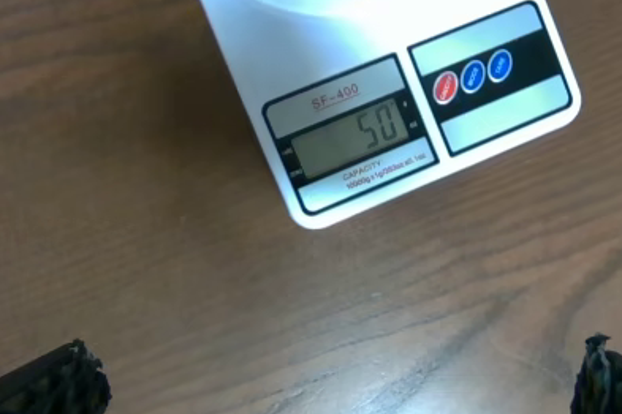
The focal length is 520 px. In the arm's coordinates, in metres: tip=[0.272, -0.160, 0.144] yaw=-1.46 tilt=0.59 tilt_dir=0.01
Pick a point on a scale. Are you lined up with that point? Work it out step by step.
Scale: pixel (404, 78)
Going straight down, the gripper lands at: (316, 310)
Gap right in the picture ≈ 0.038 m
Gap up in the picture ≈ 0.107 m
Picture right, in the arm's axes = (cos(yaw), sin(yaw)) = (cos(-1.46), sin(-1.46)) = (0.111, -0.994)
Picture up, in the arm's axes = (-sin(yaw), cos(yaw)) = (0.994, 0.111)
Move = gap right * picture right + gap up * picture up = 0.038 * (0.111, -0.994) + 0.107 * (0.994, 0.111) = (0.111, -0.026) m
Target = tip + move = (0.272, -0.160) + (0.111, -0.026) = (0.383, -0.186) m
Length of the move = sqrt(0.111^2 + (-0.026)^2) = 0.114 m
Lined up (within 0.02 m)? 0.114 >= 0.02, so no
